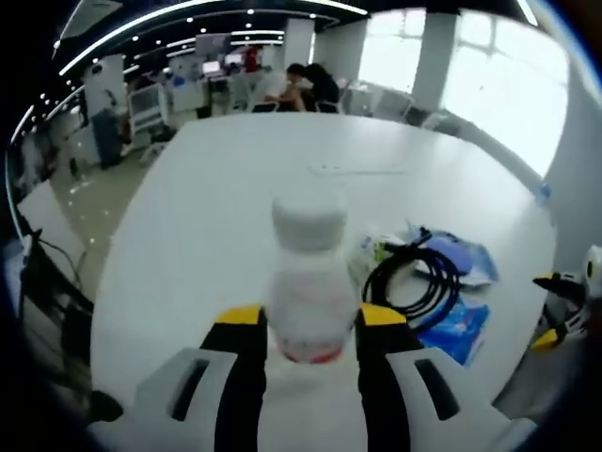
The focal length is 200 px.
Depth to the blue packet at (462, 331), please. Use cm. Approx. 16.9 cm.
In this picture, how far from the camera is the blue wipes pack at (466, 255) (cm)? Approx. 28.8 cm.
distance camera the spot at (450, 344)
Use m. Approx. 0.159 m.
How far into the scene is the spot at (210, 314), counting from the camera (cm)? Approx. 19.8 cm.
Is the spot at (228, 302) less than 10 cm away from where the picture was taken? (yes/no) No.
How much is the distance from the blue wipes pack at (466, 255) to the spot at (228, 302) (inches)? Approx. 15.9 in.
